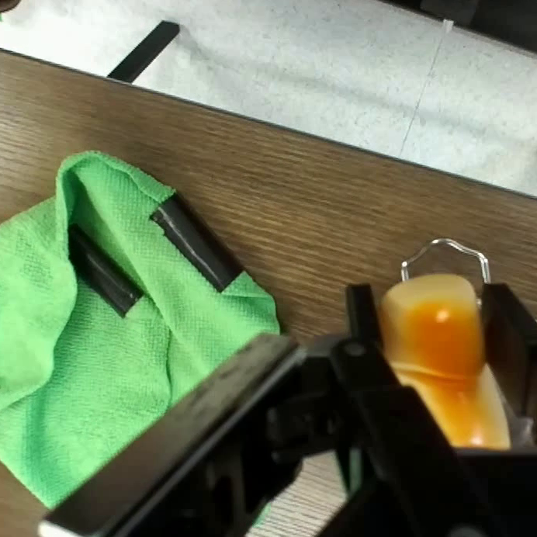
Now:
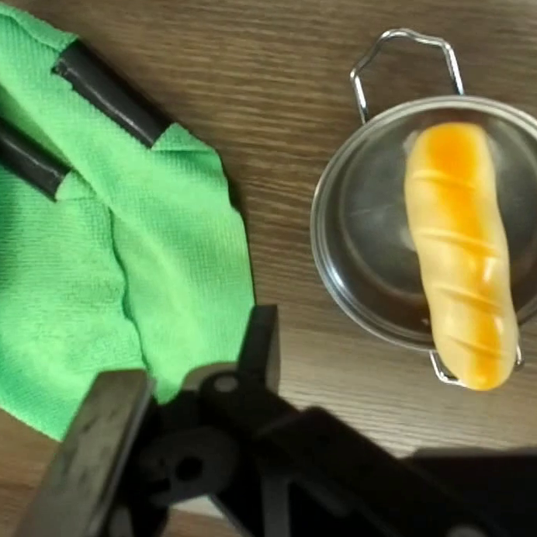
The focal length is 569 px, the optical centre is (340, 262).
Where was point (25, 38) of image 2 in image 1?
[134, 190]
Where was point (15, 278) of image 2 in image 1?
[71, 377]
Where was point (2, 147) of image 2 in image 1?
[91, 269]
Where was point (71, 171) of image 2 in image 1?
[144, 296]
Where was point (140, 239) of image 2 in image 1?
[191, 360]
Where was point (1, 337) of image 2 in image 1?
[47, 427]
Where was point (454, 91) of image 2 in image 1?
[482, 283]
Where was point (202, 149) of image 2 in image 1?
[262, 296]
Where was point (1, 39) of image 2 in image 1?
[114, 189]
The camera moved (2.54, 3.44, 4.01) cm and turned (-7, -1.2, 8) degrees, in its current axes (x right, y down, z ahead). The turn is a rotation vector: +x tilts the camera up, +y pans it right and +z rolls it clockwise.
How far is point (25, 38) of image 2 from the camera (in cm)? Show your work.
In image 1: (134, 190)
Lens distortion: small
With the camera's turn undone = (134, 190) rotated by (7, 1.2, -8) degrees = (130, 148)
Parallax in y = 148 - 38 = 110 px
Pixels from centre = 148 - 262 = -114 px
Depth = (focal length * move down - pixels from centre * move ahead) / parallax = (569 * 3.44 - (-114) * 4.01) / 110 = (1957.36 - (-457.14)) / 110 = 2414.5 / 110 = 21.9 cm
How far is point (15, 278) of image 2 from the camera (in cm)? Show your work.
In image 1: (71, 377)
Lens distortion: small
With the camera's turn undone = (71, 377) rotated by (7, 1.2, -8) degrees = (104, 340)
Parallax in x = 104 - 15 = 89 px
Pixels from centre = 104 - 340 = -236 px
Depth = (focal length * move right - pixels from centre * move ahead) / parallax = (569 * 2.54 - (-236) * 4.01) / 89 = (1445.26 - (-946.36)) / 89 = 2391.62 / 89 = 26.9 cm
